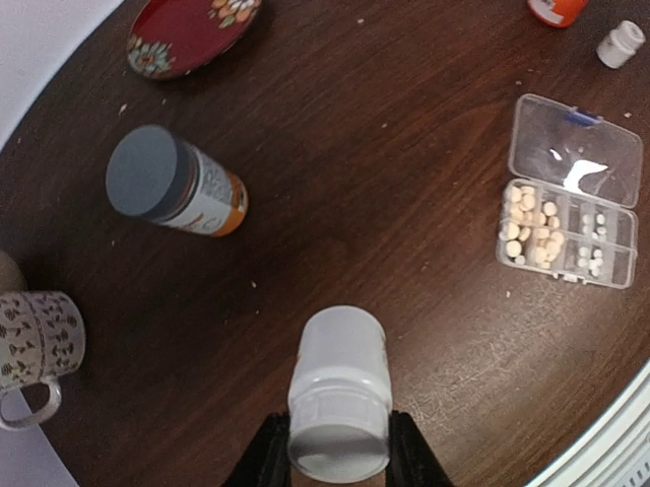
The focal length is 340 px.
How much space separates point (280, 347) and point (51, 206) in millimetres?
311

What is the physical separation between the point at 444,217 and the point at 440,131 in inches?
2.74

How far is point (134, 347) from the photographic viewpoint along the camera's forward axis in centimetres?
27.0

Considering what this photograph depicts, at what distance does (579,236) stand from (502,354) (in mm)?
113

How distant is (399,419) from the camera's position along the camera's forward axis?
8.8 cm

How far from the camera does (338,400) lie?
0.084 m

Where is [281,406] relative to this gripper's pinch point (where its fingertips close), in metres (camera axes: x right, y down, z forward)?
(-0.043, 0.068, 0.158)

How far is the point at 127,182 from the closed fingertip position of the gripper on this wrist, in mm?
161

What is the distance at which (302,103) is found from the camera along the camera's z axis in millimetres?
264

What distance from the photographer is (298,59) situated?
268 millimetres

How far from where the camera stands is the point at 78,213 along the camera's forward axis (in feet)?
0.944

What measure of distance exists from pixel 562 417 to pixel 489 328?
113 millimetres

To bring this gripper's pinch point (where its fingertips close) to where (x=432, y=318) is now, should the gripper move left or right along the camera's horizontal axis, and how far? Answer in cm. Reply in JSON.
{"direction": "right", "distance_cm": 7.0}

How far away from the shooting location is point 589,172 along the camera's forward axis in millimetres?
231

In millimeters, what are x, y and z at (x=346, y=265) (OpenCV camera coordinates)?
(9, 8, 252)

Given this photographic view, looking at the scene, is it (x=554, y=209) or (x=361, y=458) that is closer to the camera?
(x=361, y=458)

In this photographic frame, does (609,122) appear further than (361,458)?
Yes

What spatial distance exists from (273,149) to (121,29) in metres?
0.289

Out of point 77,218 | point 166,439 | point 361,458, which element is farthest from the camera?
point 77,218

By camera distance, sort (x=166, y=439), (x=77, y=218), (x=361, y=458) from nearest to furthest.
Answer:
(x=361, y=458) → (x=166, y=439) → (x=77, y=218)

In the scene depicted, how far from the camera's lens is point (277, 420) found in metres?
0.089

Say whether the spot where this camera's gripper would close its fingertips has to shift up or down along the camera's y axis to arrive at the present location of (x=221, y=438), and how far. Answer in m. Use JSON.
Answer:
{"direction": "down", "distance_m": 0.107}

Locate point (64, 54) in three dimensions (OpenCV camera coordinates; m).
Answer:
(-0.377, -0.278, 0.317)

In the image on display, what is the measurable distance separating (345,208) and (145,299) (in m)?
0.192

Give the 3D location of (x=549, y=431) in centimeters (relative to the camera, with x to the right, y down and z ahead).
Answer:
(18.2, 15.0, 22.3)

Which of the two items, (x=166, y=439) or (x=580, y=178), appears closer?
(x=580, y=178)

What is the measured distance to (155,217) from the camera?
171mm
